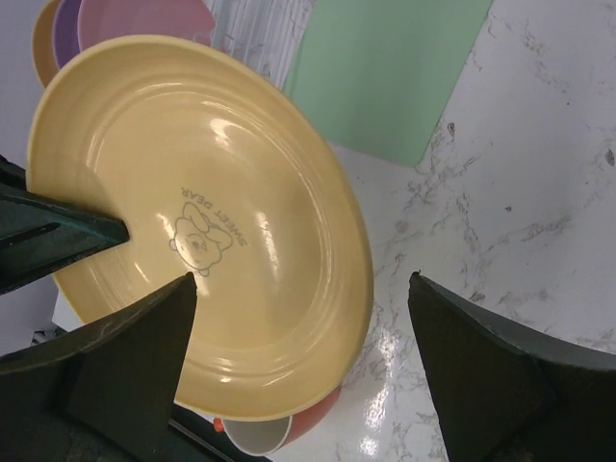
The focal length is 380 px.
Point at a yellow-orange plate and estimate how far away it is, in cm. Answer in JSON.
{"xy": [157, 134], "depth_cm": 18.9}
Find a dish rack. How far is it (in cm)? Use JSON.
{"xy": [260, 33], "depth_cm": 53.5}
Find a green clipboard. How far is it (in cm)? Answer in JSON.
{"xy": [377, 66], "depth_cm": 41.9}
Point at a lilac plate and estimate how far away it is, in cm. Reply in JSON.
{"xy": [64, 21], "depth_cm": 43.2}
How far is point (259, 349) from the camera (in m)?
0.203
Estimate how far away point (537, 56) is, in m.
0.332
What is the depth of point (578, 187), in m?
0.301
